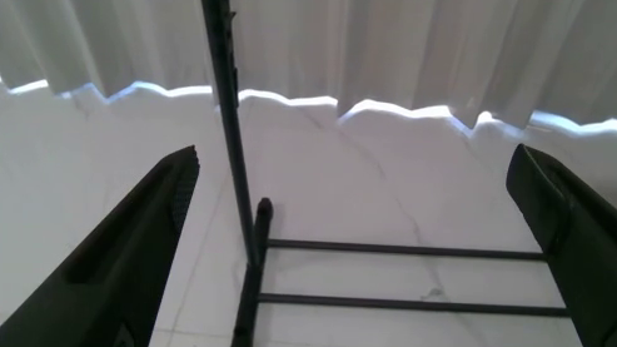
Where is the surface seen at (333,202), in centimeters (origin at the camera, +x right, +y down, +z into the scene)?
(6.9, 7.8, 109.0)

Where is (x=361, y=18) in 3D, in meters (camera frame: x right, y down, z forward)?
(0.153, -0.448, 1.156)

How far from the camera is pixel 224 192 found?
3.624 ft

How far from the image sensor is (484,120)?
1346 millimetres

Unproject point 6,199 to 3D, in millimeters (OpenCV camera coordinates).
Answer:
(-787, 69, 1071)

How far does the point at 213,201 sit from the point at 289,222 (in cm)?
21.7

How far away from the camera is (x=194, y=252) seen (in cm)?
97.2

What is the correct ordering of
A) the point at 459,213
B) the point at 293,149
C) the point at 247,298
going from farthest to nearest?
the point at 293,149
the point at 459,213
the point at 247,298

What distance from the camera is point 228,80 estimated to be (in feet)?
1.593

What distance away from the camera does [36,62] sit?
4.422ft

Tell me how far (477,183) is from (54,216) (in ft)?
3.744

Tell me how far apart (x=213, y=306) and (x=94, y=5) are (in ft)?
3.180

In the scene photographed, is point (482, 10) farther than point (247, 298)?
Yes

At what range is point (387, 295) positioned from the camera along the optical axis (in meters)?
0.897

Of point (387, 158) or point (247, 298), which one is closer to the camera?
point (247, 298)

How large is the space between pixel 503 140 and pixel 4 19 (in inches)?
63.43

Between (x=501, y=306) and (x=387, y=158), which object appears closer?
(x=501, y=306)

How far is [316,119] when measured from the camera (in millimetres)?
1344

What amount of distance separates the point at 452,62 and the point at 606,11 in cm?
41.7

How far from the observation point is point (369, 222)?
104.3 cm

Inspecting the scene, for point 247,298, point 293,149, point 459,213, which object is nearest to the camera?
point 247,298

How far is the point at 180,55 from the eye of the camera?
1.318 m

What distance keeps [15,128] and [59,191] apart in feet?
1.162
